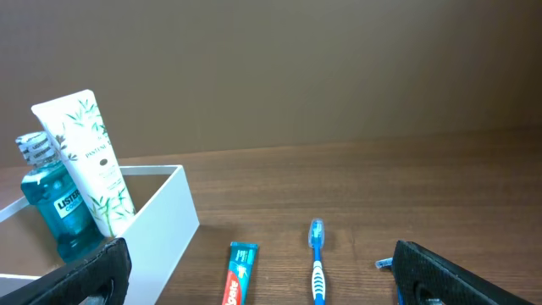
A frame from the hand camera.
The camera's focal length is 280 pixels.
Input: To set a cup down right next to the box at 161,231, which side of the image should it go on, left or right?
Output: left
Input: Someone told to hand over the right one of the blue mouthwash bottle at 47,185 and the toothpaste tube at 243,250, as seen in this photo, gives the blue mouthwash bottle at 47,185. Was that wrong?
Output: yes
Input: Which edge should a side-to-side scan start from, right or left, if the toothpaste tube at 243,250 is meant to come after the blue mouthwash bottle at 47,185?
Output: left
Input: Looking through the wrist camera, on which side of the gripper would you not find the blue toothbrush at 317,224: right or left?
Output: left
